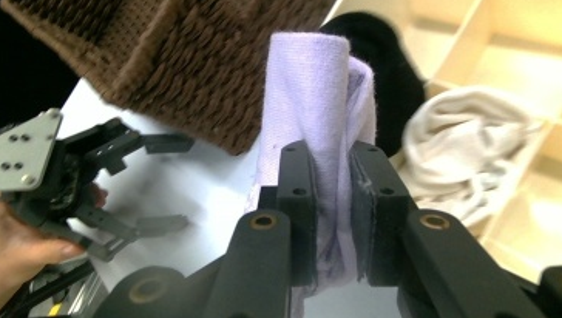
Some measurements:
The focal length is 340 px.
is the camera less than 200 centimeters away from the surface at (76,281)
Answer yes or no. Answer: Yes
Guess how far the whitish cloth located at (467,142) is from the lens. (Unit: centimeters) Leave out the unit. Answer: 14.9
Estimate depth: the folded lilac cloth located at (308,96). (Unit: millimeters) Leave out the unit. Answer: 89
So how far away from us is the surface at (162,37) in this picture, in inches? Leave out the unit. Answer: 7.9
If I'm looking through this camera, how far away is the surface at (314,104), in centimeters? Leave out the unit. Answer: 8.9
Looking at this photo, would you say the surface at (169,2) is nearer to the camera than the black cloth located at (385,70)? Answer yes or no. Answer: No
